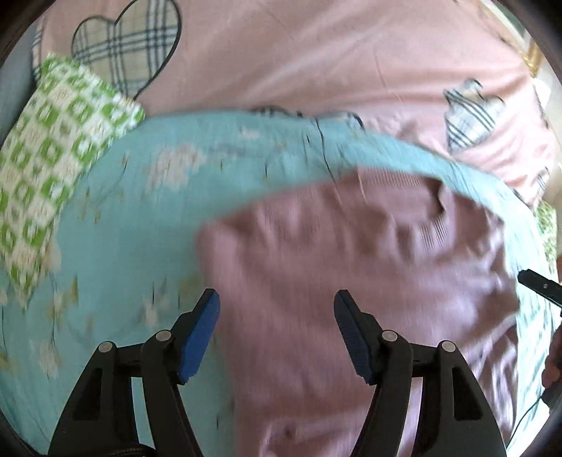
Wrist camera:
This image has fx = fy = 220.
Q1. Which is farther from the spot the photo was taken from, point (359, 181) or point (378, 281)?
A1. point (359, 181)

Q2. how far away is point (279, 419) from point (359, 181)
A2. 25.5 centimeters

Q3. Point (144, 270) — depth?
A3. 19.8 centimeters

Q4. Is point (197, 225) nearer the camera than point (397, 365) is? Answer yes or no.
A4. no

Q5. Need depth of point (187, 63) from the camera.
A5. 20.3 centimeters

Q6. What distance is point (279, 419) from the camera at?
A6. 13.2 centimeters

